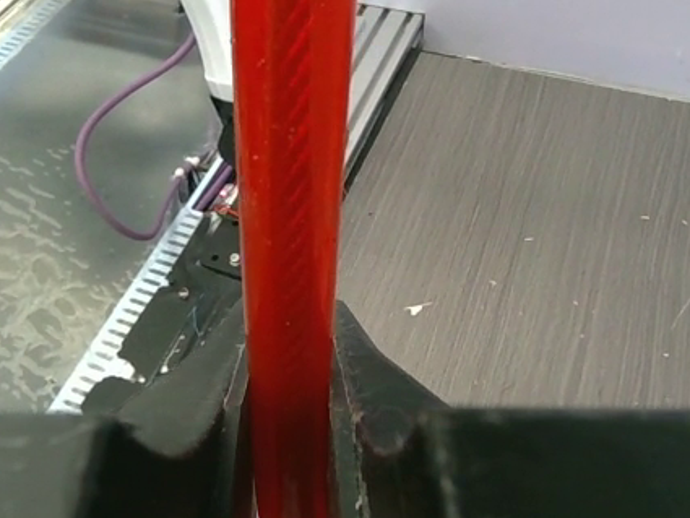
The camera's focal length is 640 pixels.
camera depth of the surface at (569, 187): 0.595 m.
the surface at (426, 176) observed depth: 0.613 m.
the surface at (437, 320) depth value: 0.523 m.
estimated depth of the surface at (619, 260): 0.547 m.
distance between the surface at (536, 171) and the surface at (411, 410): 0.562 m.
